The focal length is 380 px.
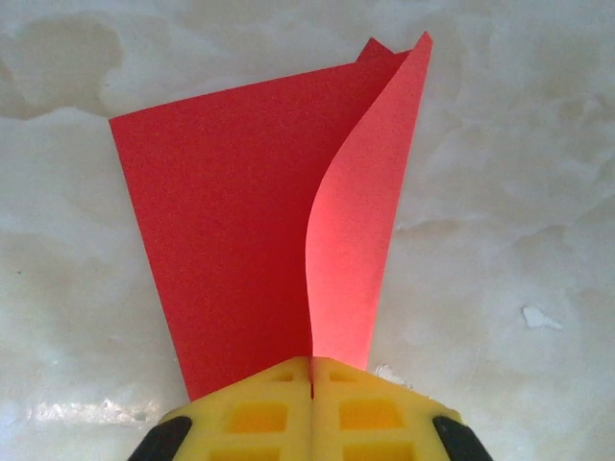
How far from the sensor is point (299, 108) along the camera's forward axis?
105mm

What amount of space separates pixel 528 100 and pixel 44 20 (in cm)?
13.9

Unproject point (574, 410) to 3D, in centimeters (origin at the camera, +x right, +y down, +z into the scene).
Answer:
(9.0, 5.9, 12.6)

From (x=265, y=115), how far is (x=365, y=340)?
2.80 inches

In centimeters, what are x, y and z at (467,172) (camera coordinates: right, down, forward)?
(4.9, -1.9, 11.6)

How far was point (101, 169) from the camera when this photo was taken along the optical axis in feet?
0.330

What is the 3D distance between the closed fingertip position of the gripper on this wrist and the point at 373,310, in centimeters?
3.0

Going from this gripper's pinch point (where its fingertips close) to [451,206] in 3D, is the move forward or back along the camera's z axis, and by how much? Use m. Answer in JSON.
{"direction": "forward", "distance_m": 0.022}

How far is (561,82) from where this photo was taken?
11.8 cm

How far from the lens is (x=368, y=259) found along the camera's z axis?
0.361 ft

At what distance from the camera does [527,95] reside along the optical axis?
117 millimetres

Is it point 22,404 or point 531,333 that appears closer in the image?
point 22,404

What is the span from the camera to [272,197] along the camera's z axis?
0.342ft

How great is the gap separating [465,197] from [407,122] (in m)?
0.029

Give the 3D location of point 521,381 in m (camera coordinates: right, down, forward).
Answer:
(0.070, 0.048, 0.123)

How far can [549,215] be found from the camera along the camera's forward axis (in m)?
0.121

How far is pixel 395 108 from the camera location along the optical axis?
0.357 feet

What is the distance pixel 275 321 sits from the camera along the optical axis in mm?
106

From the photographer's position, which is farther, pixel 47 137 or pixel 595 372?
pixel 595 372

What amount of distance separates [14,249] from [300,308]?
0.255 feet

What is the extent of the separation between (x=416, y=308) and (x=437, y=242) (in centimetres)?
2.1

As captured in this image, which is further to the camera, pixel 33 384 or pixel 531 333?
pixel 531 333

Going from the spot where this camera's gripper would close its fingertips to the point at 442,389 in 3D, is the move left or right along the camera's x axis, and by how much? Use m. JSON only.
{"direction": "right", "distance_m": 0.042}

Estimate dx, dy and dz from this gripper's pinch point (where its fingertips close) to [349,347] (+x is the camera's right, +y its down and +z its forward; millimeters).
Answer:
(12, -2, 18)
